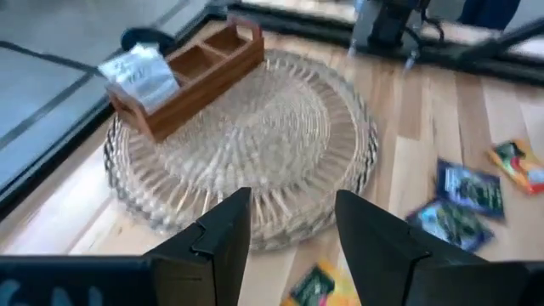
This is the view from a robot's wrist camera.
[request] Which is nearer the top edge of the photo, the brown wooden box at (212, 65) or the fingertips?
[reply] the brown wooden box at (212, 65)
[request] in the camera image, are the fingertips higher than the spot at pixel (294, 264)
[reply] yes
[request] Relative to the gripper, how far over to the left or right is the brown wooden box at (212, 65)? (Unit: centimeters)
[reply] left: 10.8 centimeters
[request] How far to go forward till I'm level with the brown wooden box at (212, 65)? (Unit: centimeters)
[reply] 35.9 centimeters
